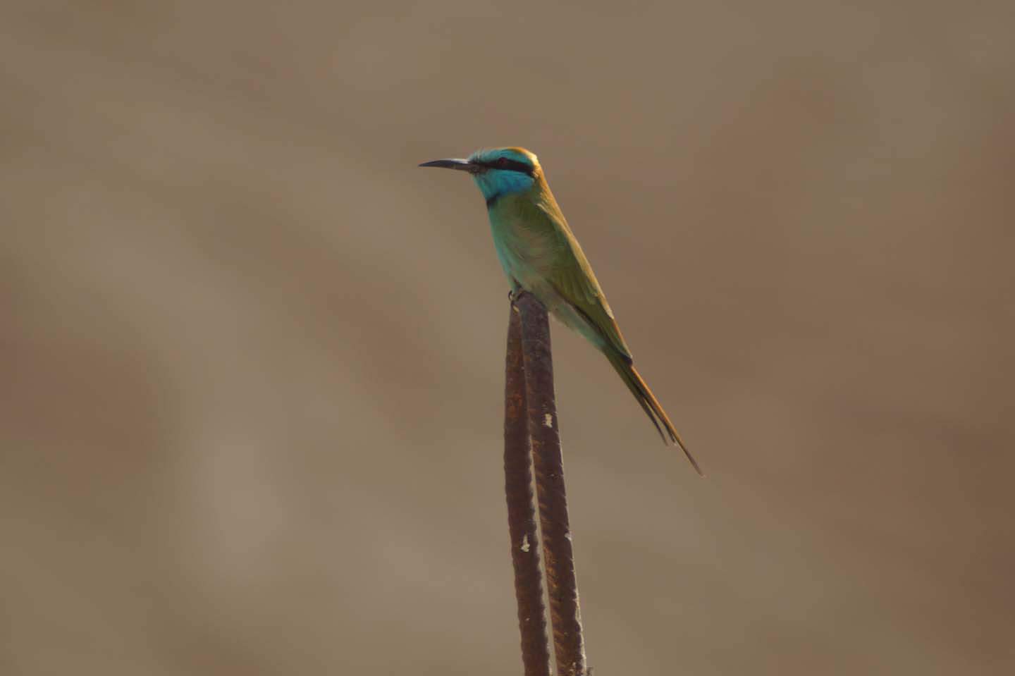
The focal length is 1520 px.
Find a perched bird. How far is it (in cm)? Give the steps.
Pixel: (551, 263)
Endpoints: (478, 150), (700, 473)
Apparent size = sqrt((700 - 478)^2 + (473 - 150)^2) = 392 px
Actual size: about 18.0 cm
Distance from the camera = focal length * actual size / apparent size = 1520 * 18.0 / 392 = 69.8 cm
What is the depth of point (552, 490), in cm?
45.6
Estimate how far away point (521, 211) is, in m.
0.708
